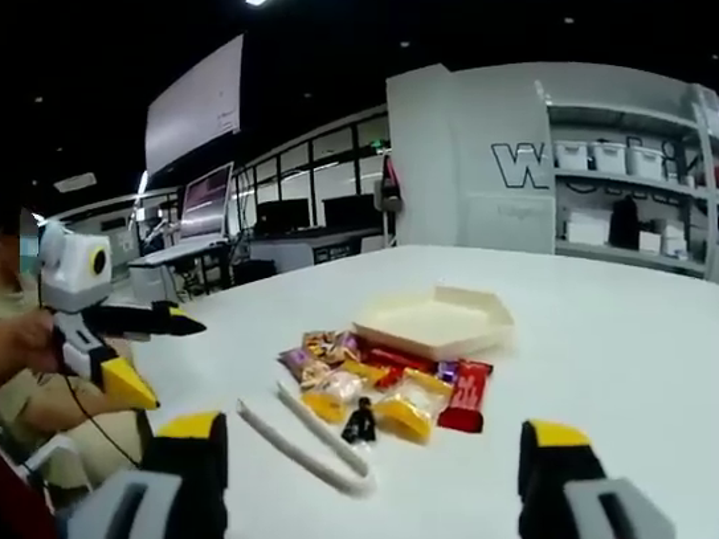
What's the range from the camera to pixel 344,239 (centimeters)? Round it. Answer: 258 centimeters
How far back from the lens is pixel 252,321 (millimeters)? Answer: 453 millimeters
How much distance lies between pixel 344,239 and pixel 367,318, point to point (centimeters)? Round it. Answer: 224 centimeters
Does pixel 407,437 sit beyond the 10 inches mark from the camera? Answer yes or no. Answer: no
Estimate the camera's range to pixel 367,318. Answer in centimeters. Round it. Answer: 37 centimeters
